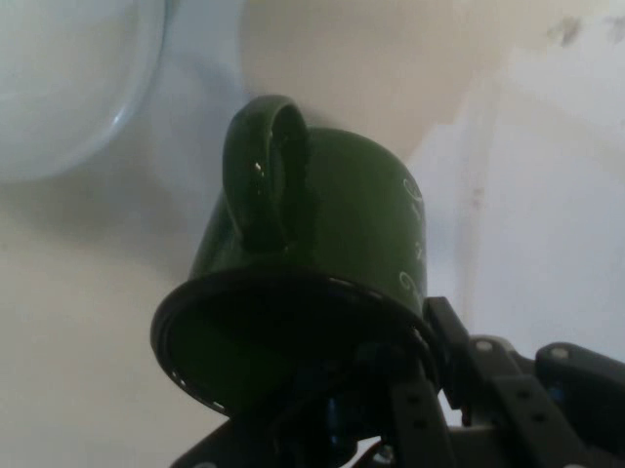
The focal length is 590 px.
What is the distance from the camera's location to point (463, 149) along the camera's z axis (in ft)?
0.81

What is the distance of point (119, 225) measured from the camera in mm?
287

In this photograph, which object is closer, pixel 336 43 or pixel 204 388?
pixel 204 388

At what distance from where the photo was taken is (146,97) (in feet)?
0.84

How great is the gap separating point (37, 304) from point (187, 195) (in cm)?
11.1

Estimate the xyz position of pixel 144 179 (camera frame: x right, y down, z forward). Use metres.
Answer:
(-0.078, -0.025, 0.274)

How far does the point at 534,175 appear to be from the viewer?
247 millimetres

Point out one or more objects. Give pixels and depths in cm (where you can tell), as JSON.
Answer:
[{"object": "green mug", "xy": [327, 245]}, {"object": "bowl", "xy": [63, 82], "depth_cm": 25.1}]

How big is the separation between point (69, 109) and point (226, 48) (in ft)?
0.23

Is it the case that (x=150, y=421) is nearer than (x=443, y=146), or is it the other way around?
(x=443, y=146)

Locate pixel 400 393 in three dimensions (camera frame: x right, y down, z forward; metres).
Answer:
(0.017, 0.031, 0.114)

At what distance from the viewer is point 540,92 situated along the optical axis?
0.765 ft

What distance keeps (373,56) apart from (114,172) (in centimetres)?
12.9

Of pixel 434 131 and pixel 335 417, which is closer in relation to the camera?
pixel 335 417

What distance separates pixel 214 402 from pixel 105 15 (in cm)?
15.8

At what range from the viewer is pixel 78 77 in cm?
24.9

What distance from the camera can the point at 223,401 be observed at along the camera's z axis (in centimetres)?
19.1

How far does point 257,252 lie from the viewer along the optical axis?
143mm
